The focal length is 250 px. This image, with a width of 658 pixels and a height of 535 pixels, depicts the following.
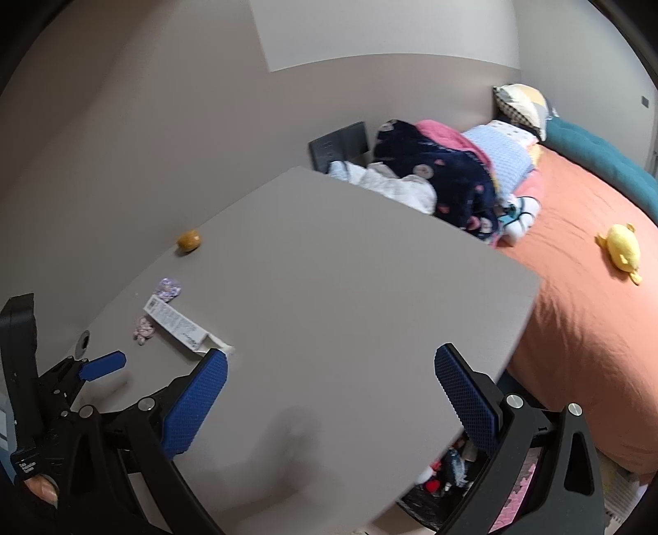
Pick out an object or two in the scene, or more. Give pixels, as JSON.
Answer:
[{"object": "yellow plush", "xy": [623, 249]}, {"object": "orange bed", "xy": [576, 309]}]

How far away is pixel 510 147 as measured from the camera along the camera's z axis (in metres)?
0.652

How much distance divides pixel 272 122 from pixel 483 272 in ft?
1.438

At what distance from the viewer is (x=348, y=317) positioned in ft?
0.814

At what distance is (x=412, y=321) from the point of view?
23.2cm

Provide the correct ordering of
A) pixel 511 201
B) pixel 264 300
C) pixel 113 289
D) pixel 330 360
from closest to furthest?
pixel 330 360 → pixel 264 300 → pixel 113 289 → pixel 511 201

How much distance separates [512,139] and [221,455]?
119.6 cm

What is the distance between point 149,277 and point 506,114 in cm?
187.1

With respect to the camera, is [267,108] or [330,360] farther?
[267,108]

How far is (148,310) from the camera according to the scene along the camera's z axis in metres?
0.272

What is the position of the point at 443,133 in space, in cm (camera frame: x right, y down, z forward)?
(27.3, -35.0, 49.5)

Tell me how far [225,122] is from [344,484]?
515 mm

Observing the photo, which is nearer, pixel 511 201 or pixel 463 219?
pixel 463 219

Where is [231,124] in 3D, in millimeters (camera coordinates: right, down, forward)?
(-176, -271, 359)

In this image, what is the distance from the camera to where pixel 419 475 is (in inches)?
5.60

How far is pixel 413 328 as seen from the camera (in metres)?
0.227

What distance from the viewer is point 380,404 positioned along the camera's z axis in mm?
188

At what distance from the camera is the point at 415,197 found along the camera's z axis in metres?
0.421
